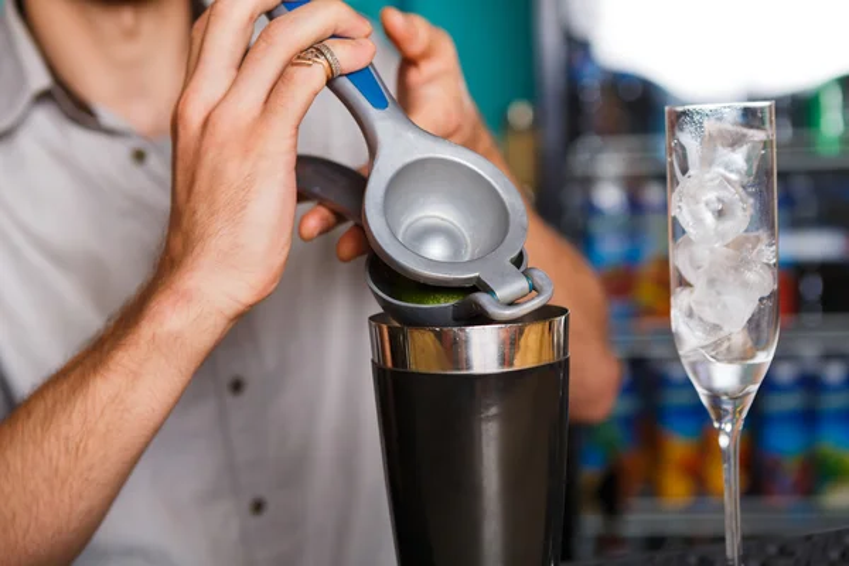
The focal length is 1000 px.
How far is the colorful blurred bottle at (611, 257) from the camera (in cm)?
271.5
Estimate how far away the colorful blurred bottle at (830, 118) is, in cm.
264.2
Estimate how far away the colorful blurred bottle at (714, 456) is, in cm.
272.7
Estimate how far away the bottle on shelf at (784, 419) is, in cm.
271.1
